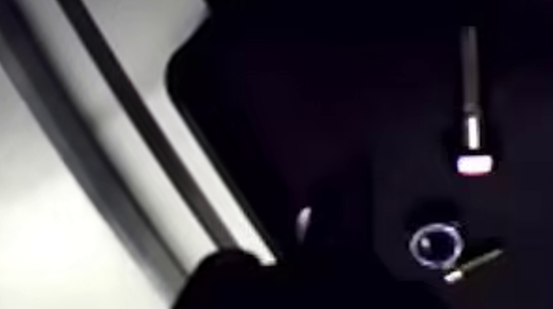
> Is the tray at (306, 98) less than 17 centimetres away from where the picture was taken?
No.
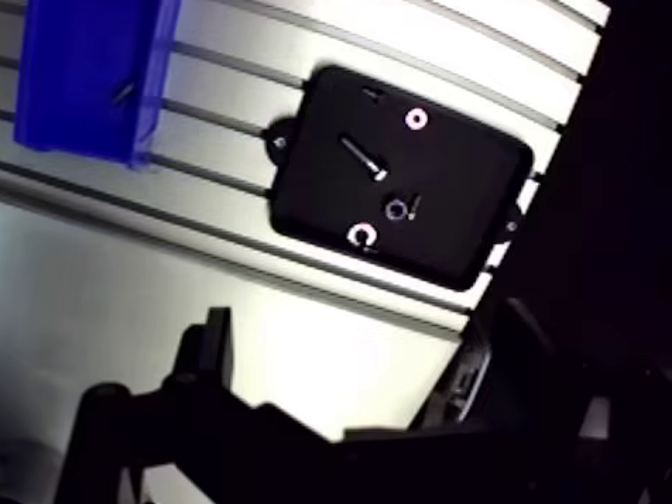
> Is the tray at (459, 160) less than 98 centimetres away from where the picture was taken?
Yes.
